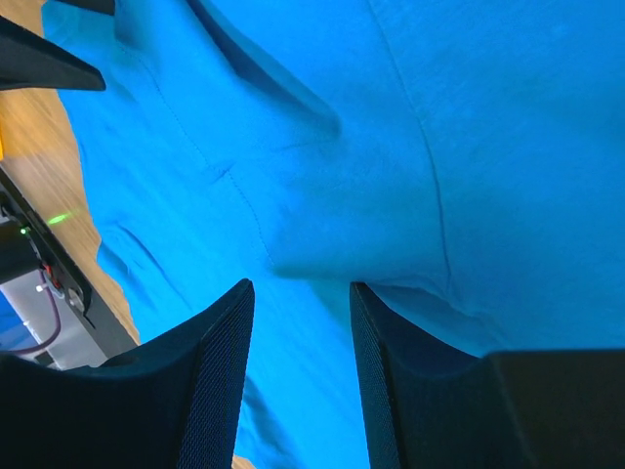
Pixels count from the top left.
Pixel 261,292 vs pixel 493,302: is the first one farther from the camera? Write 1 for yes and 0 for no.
1

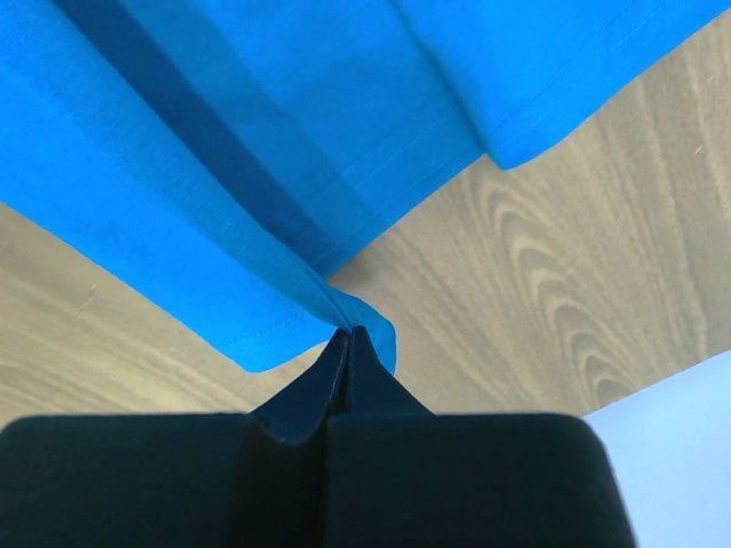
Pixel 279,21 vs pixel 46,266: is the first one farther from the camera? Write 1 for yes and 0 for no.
0

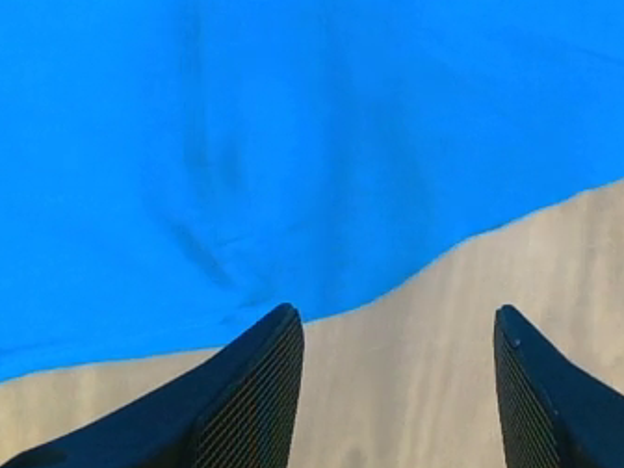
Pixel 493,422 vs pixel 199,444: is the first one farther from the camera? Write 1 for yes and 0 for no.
1

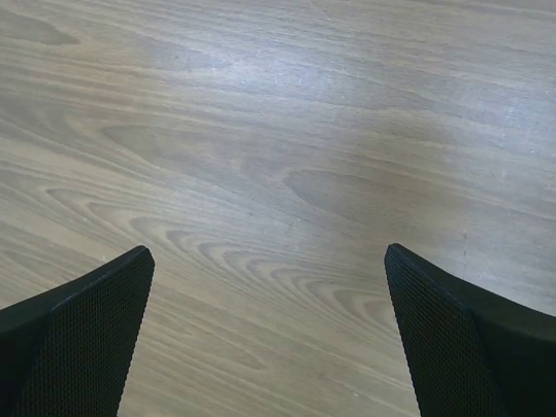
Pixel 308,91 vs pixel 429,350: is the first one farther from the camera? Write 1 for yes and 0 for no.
1

